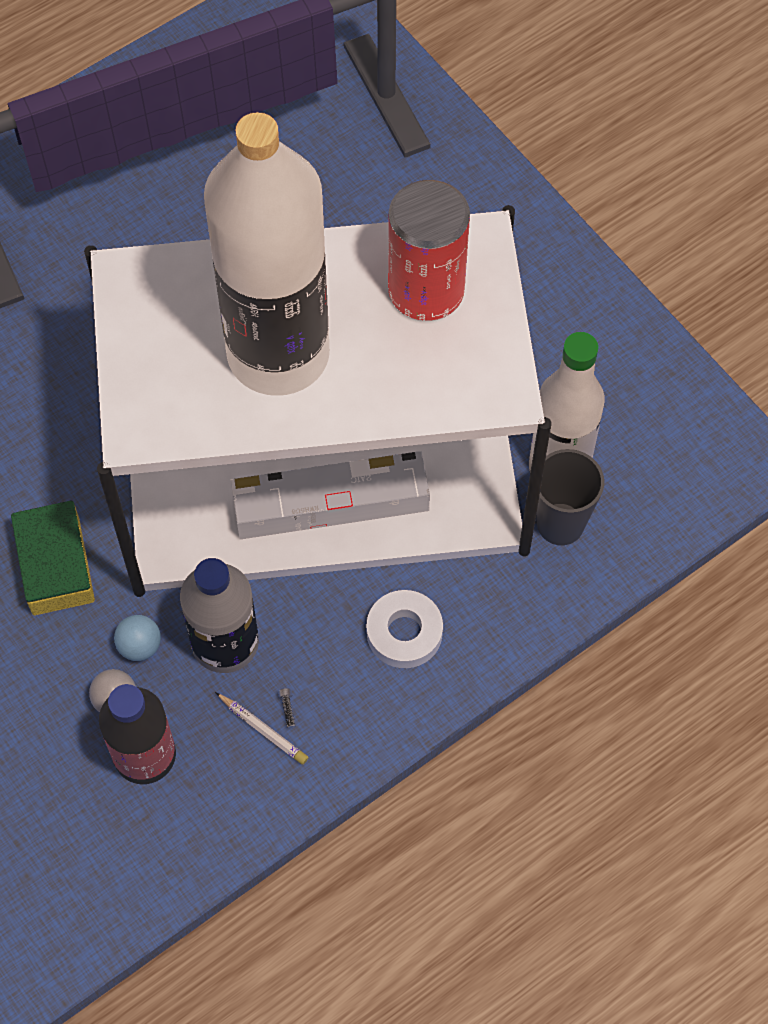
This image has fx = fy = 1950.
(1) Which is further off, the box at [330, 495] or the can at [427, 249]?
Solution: the box
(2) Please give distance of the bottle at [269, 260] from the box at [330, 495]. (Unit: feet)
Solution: 1.4 feet
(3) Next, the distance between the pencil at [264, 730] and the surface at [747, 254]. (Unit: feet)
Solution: 4.9 feet
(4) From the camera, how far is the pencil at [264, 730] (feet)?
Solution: 5.8 feet
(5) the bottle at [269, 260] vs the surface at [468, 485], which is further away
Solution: the surface at [468, 485]
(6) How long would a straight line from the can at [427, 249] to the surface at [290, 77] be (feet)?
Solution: 1.6 feet
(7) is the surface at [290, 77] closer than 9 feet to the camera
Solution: yes
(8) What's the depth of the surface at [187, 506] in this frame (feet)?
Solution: 6.1 feet
